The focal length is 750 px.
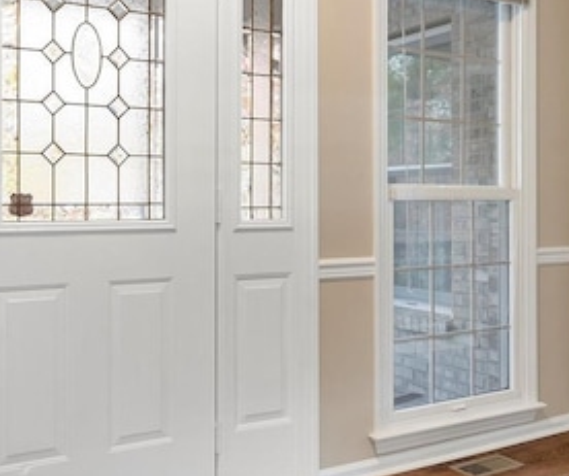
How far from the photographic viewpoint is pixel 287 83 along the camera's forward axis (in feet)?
9.44

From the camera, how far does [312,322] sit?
2.95 metres

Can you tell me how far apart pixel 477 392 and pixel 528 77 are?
151cm

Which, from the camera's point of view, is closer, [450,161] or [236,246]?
[236,246]

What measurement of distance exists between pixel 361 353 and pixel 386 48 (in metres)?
1.26

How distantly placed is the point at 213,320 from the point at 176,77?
2.89 feet

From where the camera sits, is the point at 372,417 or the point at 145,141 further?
the point at 372,417

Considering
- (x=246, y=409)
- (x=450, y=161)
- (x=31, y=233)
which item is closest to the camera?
(x=31, y=233)

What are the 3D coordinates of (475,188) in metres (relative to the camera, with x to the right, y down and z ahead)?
(0.87, -0.23, 3.54)

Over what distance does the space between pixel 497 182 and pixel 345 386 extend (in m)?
1.30

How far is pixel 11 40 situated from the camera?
233 centimetres

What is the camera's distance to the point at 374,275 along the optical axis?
3135mm

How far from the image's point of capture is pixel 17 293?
7.72 ft

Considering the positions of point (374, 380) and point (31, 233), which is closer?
point (31, 233)

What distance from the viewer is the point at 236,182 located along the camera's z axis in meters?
2.77

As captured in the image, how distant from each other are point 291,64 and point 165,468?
1.56 metres

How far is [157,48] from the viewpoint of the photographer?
2598 mm

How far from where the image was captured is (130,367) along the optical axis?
101 inches

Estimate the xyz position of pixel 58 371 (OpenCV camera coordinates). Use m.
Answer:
(-0.74, 0.44, 2.43)

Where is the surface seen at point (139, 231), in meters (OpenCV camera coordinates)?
(-0.50, -0.02, 2.57)

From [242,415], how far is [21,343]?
34.7 inches

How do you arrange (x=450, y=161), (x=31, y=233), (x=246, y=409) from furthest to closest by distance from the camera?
(x=450, y=161)
(x=246, y=409)
(x=31, y=233)

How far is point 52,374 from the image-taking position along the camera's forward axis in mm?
2420
